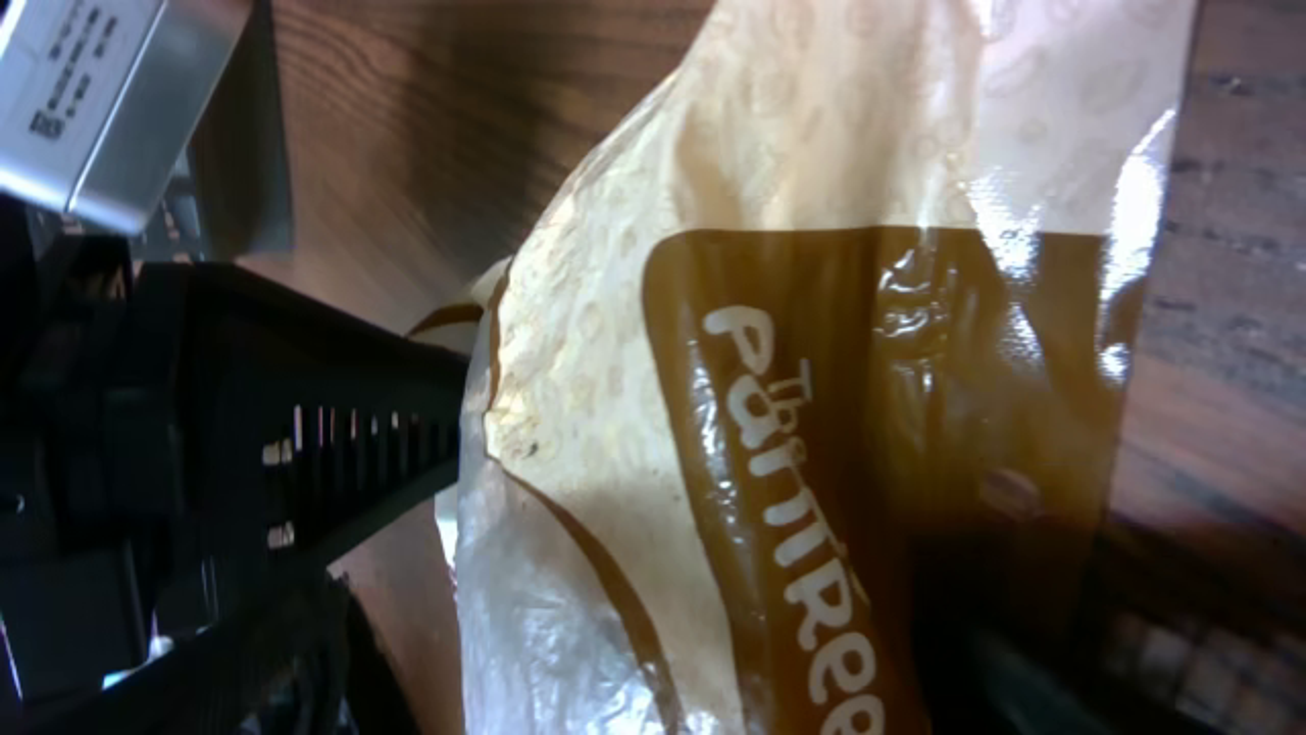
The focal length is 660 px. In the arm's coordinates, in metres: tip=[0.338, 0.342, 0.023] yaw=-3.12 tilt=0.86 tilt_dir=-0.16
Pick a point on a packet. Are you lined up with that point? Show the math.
Packet: pixel (800, 360)
Spot straight below the gripper: (645, 607)
Gap right in the image: about 0.012 m
Gap up in the image: about 0.037 m
Image right, in the arm's axes = (cos(yaw), sin(yaw)) = (cos(-3.12), sin(-3.12)) = (-1.000, -0.022)
Image up, in the arm's axes = (-sin(yaw), cos(yaw)) = (0.022, -1.000)
Move = gap right * image right + gap up * image up = 0.012 * (-1.000, -0.022) + 0.037 * (0.022, -1.000) = (-0.011, -0.037) m
Goal = tip + move = (0.338, 0.342) + (-0.011, -0.037) = (0.327, 0.305) m
Length of the move = sqrt((-0.011)^2 + (-0.037)^2) = 0.039 m
Lined up (within 0.02 m)? 0.039 >= 0.02, so no
